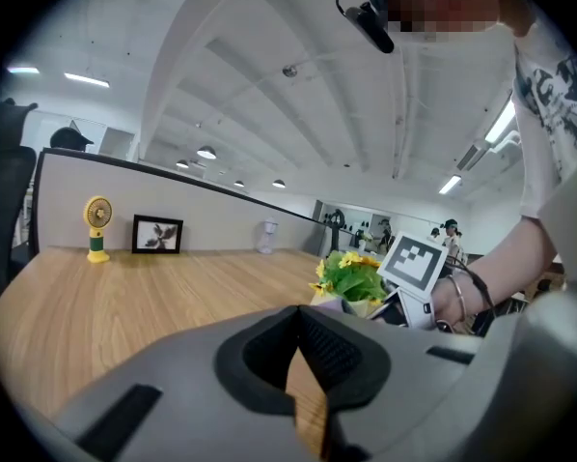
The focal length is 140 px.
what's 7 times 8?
56
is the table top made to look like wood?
yes, it is
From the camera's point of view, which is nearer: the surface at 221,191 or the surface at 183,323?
surface at 183,323
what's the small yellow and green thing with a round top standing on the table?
a small fan
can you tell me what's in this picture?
a wide-angle view from a gripper over a wooden table with a little fan, a framed picture and a potted plant with yellow flowers, with a person's arm on the right and a big white-ceilinged room behind.
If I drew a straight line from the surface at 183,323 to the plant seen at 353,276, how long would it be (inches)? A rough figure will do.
11
